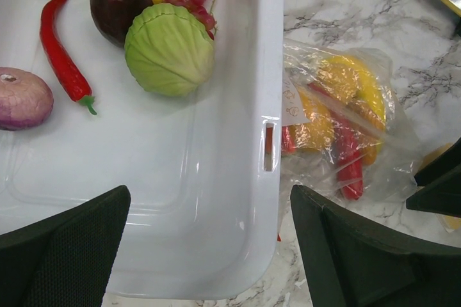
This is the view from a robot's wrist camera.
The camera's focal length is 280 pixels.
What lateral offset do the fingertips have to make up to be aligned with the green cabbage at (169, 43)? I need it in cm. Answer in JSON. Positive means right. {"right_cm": -4.4}
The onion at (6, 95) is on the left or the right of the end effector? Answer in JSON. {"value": "left"}
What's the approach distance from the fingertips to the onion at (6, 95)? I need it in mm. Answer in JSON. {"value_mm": 136}
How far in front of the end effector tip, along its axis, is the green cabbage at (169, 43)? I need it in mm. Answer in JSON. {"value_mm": 179}
